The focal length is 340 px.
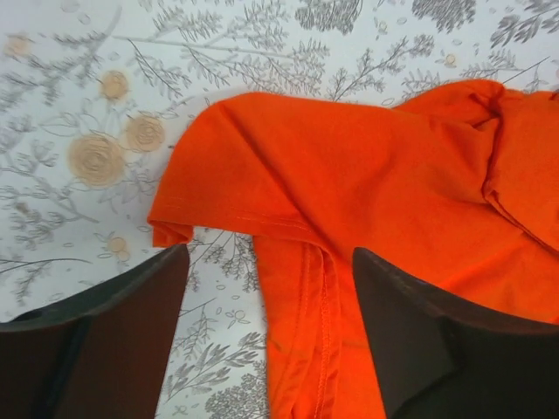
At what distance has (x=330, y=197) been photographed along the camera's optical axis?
0.27m

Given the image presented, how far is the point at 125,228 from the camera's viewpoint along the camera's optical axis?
0.26m

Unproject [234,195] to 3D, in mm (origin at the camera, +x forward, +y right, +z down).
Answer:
(252, -28, -13)

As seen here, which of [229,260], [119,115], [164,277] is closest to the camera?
[164,277]

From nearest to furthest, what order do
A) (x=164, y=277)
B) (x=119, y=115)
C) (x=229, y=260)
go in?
(x=164, y=277)
(x=119, y=115)
(x=229, y=260)

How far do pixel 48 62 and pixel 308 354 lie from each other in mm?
297

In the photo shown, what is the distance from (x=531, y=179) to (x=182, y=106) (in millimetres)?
294

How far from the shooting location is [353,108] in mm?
255

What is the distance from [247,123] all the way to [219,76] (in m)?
0.05

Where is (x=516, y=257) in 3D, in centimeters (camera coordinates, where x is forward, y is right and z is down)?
(31.3, 22.5, 4.2)

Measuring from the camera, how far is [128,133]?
0.831 feet

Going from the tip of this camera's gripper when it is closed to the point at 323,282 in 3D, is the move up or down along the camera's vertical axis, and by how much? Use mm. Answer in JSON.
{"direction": "down", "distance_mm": 39}

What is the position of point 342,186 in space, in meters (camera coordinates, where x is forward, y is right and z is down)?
(0.264, 0.054, -0.020)

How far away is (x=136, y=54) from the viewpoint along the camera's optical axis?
0.806 ft

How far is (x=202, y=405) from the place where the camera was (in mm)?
295

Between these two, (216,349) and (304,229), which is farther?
(216,349)

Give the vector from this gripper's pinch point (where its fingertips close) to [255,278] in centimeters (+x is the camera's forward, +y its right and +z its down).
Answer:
(13.5, -1.3, 3.7)

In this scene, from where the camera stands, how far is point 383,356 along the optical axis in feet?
0.35

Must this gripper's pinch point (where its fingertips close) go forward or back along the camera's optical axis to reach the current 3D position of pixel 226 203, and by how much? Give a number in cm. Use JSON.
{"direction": "forward", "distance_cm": 10.0}

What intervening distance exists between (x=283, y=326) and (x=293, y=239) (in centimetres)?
7.6

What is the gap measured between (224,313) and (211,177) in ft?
0.39

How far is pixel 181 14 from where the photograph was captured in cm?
24.6

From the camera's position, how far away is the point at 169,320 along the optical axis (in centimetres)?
12.6

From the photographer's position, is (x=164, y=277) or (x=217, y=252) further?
(x=217, y=252)

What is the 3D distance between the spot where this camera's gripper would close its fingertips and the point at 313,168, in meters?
0.12

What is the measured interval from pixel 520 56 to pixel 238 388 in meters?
0.38

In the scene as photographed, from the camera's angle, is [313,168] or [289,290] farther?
[289,290]
